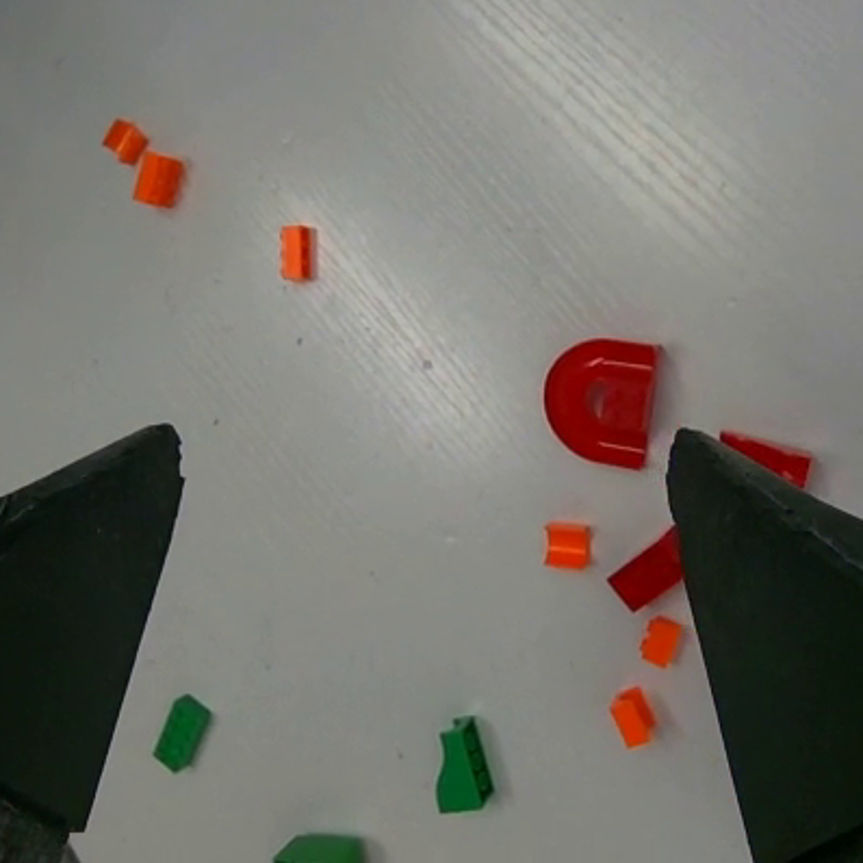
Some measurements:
How close are the fingertips to the green lego brick at <465, 790>, distance-wise? [inches] Reply in plain English. -> Straight-line range from the fingertips to the green lego brick at <465, 790>: 9.7 in.
